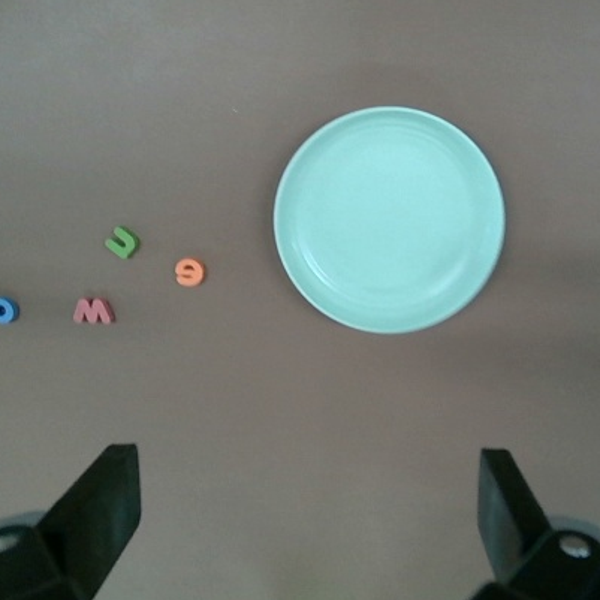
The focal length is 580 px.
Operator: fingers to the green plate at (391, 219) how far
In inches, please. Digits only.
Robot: 14.6
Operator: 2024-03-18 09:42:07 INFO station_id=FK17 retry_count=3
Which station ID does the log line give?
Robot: The log line gives the station ID as FK17.
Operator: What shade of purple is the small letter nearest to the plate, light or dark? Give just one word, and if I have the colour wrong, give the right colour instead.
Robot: Orange
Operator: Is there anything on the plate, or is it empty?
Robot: The plate is empty.
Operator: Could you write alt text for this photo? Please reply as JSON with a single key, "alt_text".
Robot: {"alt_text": "A round plate and a few small colourful letters on a plain grey-brown surface, with dark gripper fingers at the bottom corners."}
